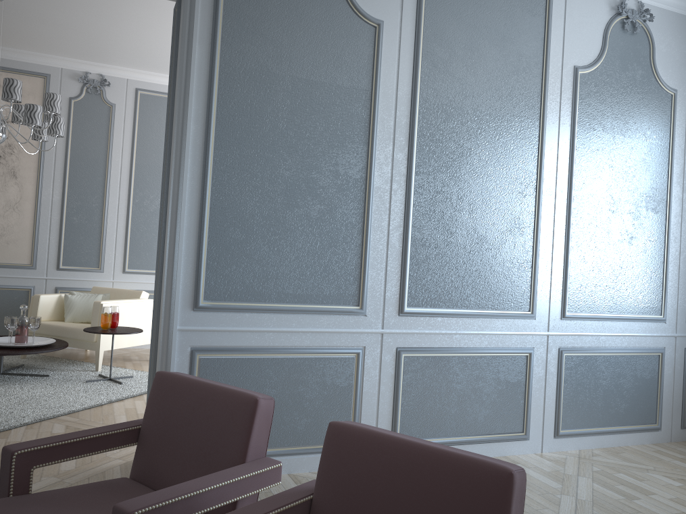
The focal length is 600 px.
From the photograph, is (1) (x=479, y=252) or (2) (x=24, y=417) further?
(2) (x=24, y=417)

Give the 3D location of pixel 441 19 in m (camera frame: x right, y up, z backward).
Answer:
(0.51, 1.21, -3.05)

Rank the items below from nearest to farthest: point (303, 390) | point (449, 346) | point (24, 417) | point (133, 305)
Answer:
point (303, 390) < point (449, 346) < point (24, 417) < point (133, 305)

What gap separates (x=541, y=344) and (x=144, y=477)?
2.31 metres

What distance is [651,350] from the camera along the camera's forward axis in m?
3.64

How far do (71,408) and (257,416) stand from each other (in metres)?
2.53

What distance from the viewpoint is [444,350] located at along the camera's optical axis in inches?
121

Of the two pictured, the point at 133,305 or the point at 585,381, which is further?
the point at 133,305

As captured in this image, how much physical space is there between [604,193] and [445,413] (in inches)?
62.7

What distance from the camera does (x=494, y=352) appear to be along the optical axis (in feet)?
10.5

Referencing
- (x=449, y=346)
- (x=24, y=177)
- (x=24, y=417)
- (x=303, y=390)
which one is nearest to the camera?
(x=303, y=390)

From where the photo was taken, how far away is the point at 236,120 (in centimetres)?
265

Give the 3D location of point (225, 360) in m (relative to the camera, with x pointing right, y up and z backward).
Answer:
(-0.52, -0.46, -2.65)

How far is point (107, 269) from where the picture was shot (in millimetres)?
5854

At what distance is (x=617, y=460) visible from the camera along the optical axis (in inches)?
129

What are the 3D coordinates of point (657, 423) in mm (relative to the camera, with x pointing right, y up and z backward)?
(1920, -1017, -3667)

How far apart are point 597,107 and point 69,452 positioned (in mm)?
3191

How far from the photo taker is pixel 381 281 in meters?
2.94

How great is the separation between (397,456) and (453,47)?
7.90 feet

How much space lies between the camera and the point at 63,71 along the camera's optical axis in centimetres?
567

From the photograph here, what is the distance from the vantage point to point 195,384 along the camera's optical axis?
1.71 metres

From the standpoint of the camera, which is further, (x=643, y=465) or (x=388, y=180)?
(x=643, y=465)

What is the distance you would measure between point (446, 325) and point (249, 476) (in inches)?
70.7
